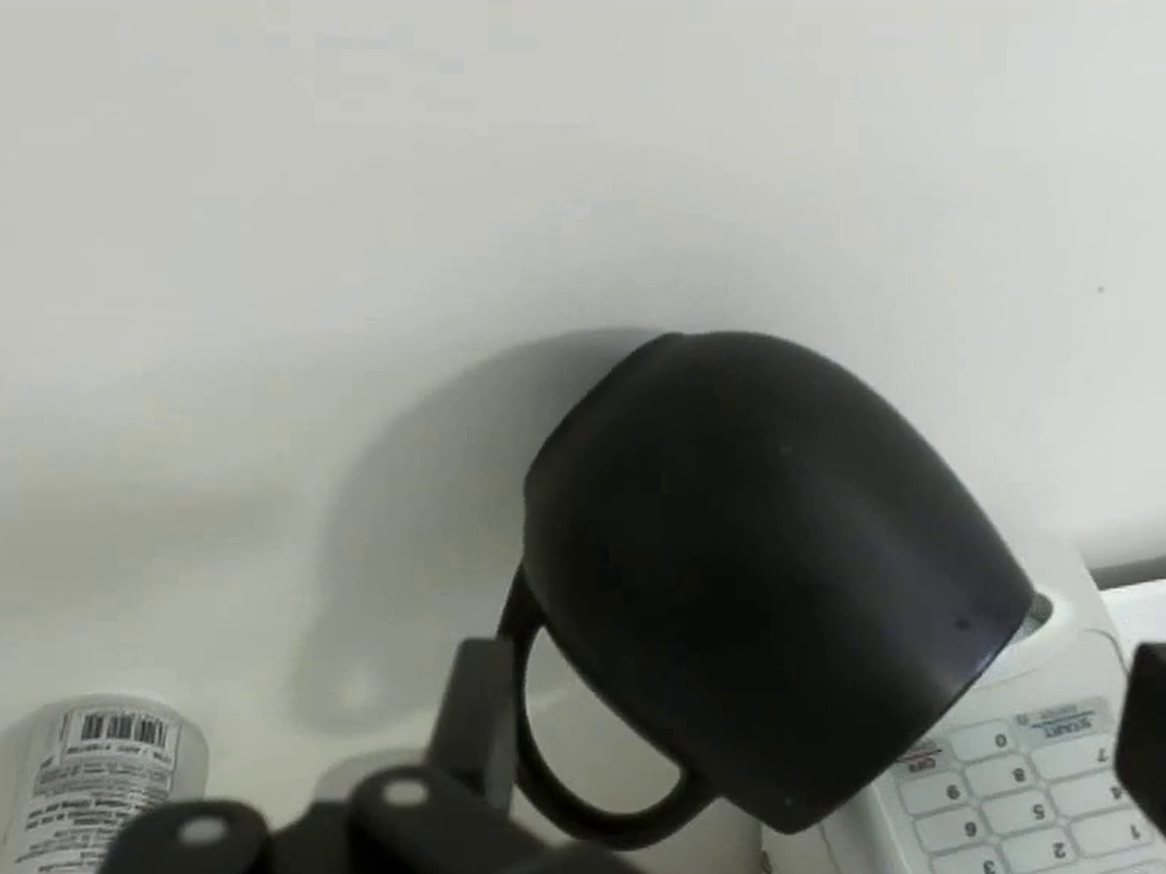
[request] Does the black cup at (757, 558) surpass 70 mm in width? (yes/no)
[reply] yes
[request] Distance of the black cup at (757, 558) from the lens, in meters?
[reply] 0.240 m or so.
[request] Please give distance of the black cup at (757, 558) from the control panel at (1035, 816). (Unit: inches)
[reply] They're about 4.6 in apart.
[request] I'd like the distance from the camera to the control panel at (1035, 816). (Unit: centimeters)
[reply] 29.5 cm or so.
